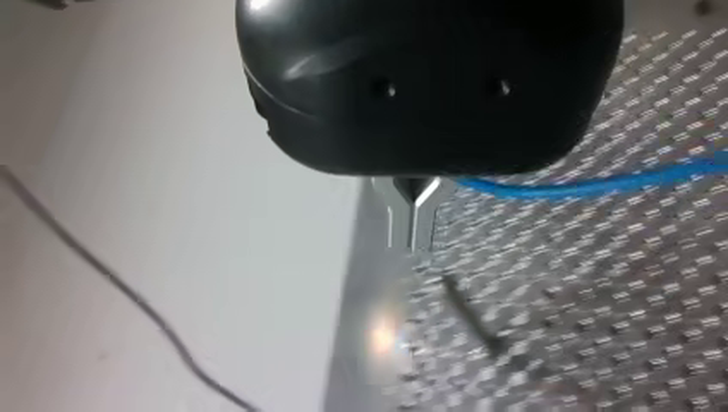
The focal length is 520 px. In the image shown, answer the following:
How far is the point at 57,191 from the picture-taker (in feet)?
1.830

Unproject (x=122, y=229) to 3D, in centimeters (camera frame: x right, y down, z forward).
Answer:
(-23.9, 0.7, 50.6)

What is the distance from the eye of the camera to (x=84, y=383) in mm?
456

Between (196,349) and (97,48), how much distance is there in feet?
1.349

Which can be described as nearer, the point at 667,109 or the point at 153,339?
the point at 667,109

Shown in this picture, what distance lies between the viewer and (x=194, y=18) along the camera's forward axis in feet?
1.940

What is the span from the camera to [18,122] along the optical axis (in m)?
0.627

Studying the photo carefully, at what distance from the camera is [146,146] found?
0.537 metres

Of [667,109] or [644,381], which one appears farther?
[667,109]

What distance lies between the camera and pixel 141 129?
1.801 ft

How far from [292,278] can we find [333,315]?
0.161ft

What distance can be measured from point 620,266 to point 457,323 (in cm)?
11.4

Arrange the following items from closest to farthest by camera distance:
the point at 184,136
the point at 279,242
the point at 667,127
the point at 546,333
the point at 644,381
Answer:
the point at 644,381, the point at 546,333, the point at 667,127, the point at 279,242, the point at 184,136

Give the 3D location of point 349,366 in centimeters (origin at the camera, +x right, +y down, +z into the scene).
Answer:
(-1.5, 10.5, 38.0)

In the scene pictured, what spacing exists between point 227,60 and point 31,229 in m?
0.272

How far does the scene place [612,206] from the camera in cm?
36.2

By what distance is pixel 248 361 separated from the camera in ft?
1.346

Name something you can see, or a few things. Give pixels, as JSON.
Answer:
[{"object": "clip", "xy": [409, 225]}]
